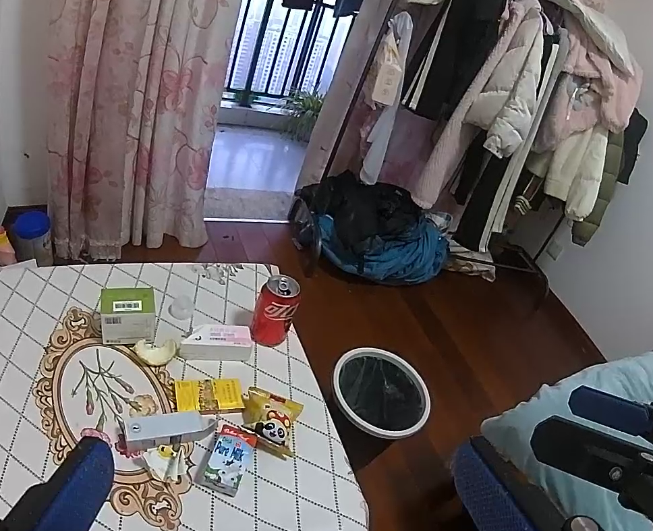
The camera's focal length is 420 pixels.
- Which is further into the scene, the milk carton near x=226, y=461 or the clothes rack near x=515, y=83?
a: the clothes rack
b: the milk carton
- a
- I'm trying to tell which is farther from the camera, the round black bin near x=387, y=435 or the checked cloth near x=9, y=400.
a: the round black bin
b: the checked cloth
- a
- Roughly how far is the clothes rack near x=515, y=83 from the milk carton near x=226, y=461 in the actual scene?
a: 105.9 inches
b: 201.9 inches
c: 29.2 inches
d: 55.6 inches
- d
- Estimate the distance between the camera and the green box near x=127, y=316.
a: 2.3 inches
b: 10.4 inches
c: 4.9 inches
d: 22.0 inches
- d
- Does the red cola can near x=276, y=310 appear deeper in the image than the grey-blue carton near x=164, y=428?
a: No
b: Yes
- b
